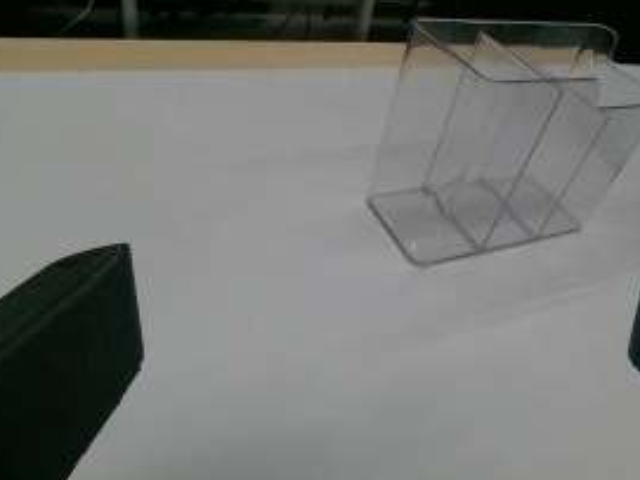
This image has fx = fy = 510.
[INFO] the organizer real width: 13.2 centimetres
